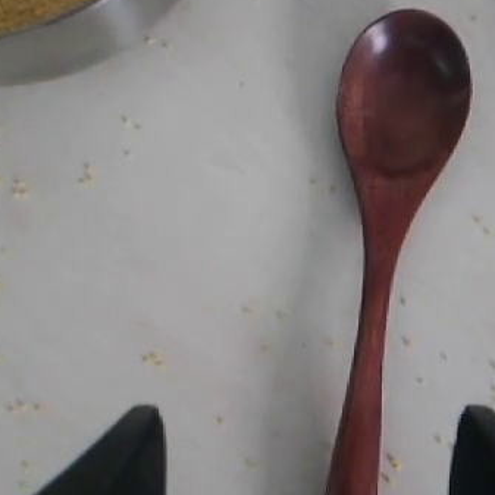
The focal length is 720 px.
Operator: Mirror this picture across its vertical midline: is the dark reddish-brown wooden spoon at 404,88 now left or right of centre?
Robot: left
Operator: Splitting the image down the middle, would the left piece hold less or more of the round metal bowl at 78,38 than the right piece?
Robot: more
